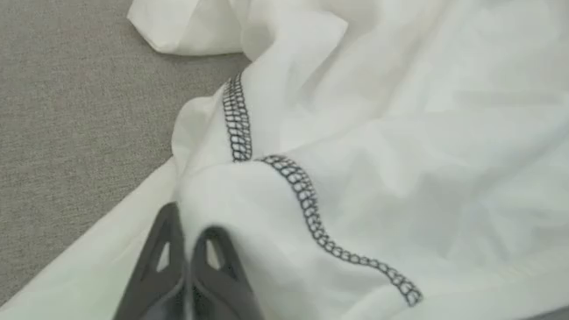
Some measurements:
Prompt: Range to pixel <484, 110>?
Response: ~20.1 cm.

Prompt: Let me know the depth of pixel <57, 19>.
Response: ~26.4 cm.

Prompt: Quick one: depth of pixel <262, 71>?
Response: ~16.6 cm.

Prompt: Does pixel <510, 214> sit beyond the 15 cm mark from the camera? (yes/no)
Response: Yes.

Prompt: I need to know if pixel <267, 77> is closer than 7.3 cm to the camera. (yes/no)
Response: No.

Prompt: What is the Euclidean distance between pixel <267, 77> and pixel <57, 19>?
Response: ~18.4 cm.

